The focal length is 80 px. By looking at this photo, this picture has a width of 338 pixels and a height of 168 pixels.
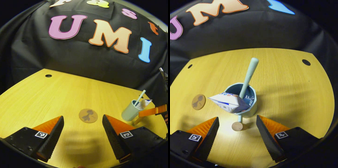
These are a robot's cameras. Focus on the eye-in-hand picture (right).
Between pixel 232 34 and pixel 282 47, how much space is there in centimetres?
36.0

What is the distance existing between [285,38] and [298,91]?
401 millimetres

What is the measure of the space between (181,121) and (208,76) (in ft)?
1.015

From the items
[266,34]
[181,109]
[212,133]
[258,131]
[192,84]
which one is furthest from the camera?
[266,34]

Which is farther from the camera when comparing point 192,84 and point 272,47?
point 272,47

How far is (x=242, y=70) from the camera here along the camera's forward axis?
0.335 meters

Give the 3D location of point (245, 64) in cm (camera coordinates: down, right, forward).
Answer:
(-10.8, -4.1, 35.7)

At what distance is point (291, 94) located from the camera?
0.237 meters

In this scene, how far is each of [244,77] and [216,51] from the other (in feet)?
1.384

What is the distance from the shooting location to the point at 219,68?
36.9cm

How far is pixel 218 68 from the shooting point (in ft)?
1.215

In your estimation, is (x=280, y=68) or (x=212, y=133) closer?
(x=212, y=133)

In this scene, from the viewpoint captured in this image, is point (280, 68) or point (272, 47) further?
point (272, 47)

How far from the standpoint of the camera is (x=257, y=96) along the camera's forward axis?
0.804ft

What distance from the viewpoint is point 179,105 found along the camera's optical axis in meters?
0.229

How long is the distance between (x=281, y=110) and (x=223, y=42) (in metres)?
0.574

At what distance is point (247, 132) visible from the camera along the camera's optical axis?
0.580 feet

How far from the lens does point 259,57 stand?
15.26 inches

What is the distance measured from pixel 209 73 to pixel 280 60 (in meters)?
0.384

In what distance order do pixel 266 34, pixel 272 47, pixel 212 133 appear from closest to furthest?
pixel 212 133
pixel 266 34
pixel 272 47

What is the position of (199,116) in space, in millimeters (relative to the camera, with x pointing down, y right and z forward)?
(147, -202, 204)

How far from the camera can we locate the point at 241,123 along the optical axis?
12.4 centimetres

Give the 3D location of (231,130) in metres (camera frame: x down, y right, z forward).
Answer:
(0.163, -0.059, 0.181)
